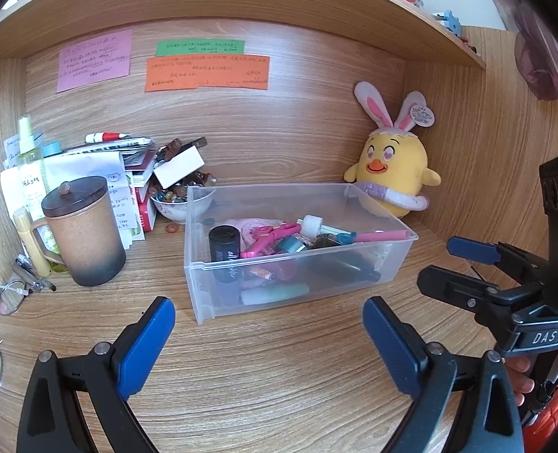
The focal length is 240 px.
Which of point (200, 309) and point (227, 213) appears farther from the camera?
point (227, 213)

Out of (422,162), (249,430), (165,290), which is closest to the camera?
(249,430)

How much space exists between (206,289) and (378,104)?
1.475 ft

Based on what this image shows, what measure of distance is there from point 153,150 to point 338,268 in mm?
318

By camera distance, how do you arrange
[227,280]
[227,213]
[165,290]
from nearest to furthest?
[227,280] < [165,290] < [227,213]

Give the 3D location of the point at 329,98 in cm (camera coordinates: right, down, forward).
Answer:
(10.1, -25.0, 40.6)

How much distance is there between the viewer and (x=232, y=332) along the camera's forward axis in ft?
0.681

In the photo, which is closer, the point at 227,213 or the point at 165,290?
the point at 165,290

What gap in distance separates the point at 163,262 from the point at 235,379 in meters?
0.182

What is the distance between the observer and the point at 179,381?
153 millimetres

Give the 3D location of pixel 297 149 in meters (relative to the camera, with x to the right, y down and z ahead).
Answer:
(0.036, -0.150, 0.445)

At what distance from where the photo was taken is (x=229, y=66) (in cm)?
32.1

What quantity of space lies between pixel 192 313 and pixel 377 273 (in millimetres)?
215

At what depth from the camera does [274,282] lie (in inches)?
8.38

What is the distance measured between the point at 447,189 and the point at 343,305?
33.3 centimetres

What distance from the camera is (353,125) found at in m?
0.452

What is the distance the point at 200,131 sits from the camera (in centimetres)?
36.7

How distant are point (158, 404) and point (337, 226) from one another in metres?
0.364

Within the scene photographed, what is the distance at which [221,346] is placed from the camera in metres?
0.192

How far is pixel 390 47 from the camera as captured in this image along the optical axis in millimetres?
335

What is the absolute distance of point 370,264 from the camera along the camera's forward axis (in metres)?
0.247

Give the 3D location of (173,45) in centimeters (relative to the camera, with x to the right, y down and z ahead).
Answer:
(-16.6, -29.4, 26.7)

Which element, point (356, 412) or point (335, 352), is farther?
point (335, 352)
